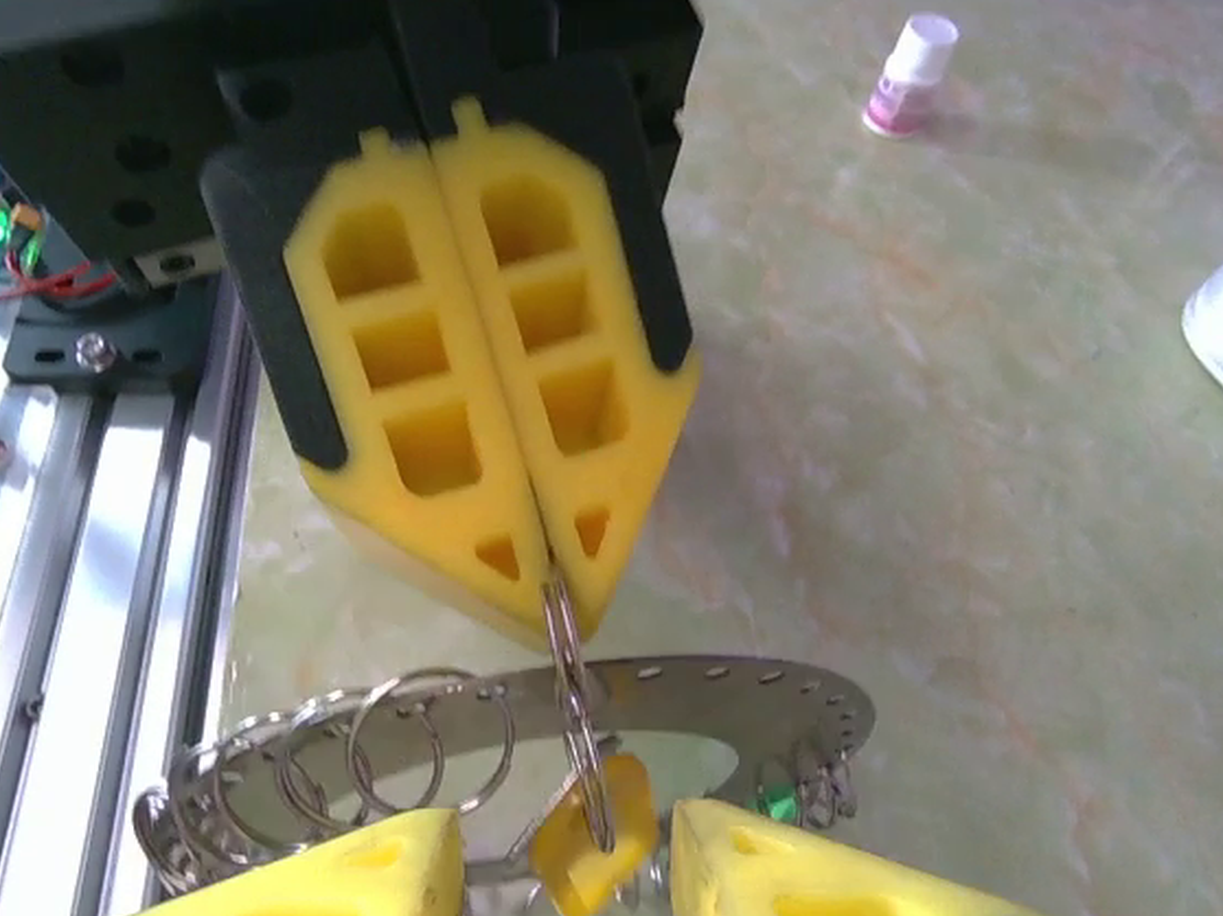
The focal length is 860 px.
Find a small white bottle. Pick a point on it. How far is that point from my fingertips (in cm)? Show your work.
Where the fingertips would meet: pixel (567, 846), depth ≈ 9.3 cm
Small white bottle: pixel (899, 110), depth ≈ 43.0 cm
Ahead = object depth - fingertip depth = 43.0 - 9.3 = 33.7 cm
Right of the fingertips ≈ 17.5 cm
Down from the fingertips ≈ -24.0 cm
Distance = √(ahead² + right² + down²) = √(33.7² + 17.5² + (-24.0)²) = 44.9 cm
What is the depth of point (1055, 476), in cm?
33.6
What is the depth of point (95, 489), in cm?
29.9
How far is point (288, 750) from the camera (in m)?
0.123
